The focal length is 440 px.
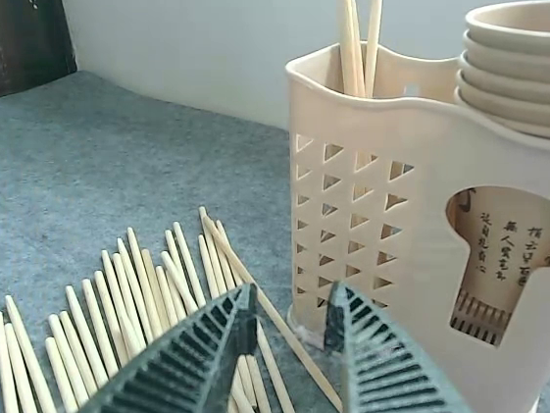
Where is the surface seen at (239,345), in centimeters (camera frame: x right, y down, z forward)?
(-0.9, 3.7, 11.9)

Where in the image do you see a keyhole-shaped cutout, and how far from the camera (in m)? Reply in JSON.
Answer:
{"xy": [511, 270], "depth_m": 0.178}

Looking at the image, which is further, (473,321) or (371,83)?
(371,83)

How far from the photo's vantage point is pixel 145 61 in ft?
2.071

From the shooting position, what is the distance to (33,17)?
26.03 inches

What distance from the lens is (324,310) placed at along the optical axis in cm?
25.0

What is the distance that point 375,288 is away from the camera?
220mm

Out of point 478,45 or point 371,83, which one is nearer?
point 478,45

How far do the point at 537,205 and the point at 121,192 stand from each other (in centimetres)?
34.9

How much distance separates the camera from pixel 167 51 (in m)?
0.600

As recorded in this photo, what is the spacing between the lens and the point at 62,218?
1.239ft

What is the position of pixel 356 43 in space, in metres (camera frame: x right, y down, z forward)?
(0.042, -0.084, 0.229)

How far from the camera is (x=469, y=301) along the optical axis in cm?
20.2

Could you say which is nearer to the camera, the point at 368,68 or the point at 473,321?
the point at 473,321

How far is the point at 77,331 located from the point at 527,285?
0.246 m

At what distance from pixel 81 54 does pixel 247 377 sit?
63.3cm

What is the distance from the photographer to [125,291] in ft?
0.971

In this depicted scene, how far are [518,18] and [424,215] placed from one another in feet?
0.297
